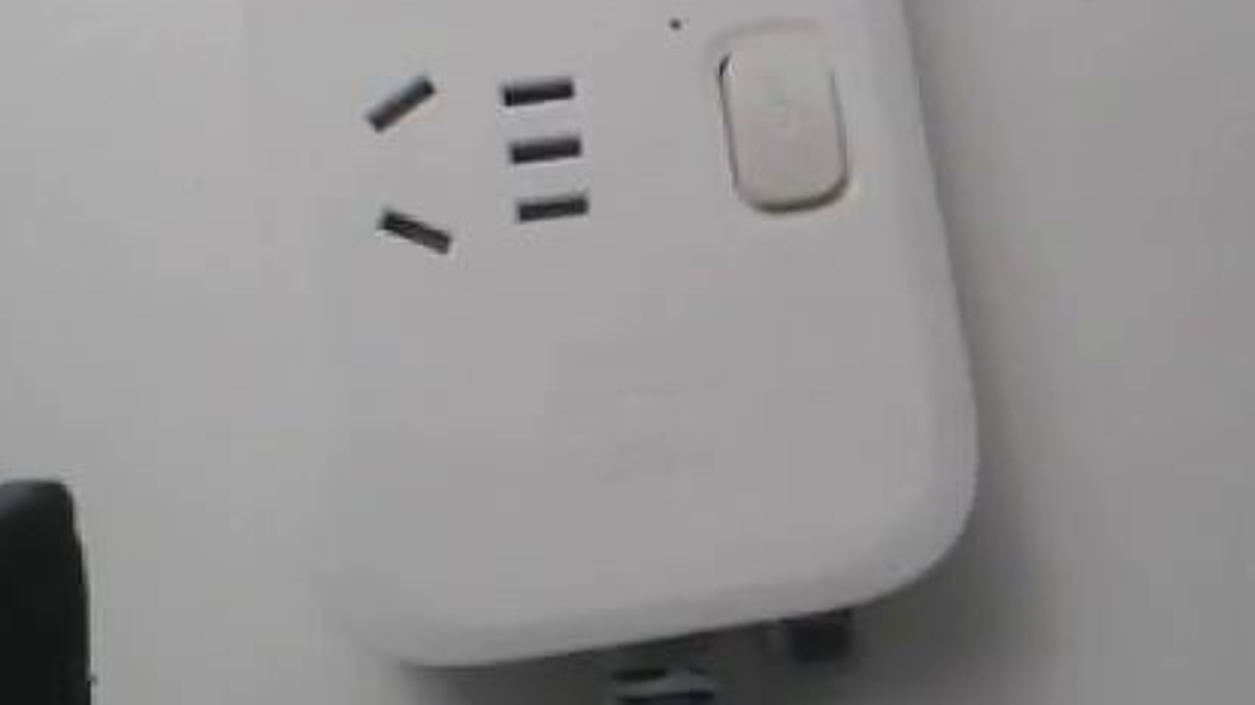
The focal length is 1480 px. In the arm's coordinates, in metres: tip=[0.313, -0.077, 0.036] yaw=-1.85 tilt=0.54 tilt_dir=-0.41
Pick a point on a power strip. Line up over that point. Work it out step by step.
Power strip: at (600, 167)
Going straight down, the gripper lands at: (679, 623)
Error right in the image ~ -0.008 m
Error up in the image ~ 0.047 m
Image right, in the arm's axes = (cos(yaw), sin(yaw)) = (cos(-1.85), sin(-1.85)) = (-0.276, -0.961)
Image up, in the arm's axes = (-sin(yaw), cos(yaw)) = (0.961, -0.276)
Move = error right * image right + error up * image up = -0.008 * (-0.276, -0.961) + 0.047 * (0.961, -0.276) = (0.047, -0.005) m
Goal = tip + move = (0.313, -0.077) + (0.047, -0.005) = (0.360, -0.082) m
Length of the move = sqrt(0.047**2 + (-0.005)**2) = 0.047 m
Lined up to begin with (within 0.02 m)? 0.047 >= 0.02, so no
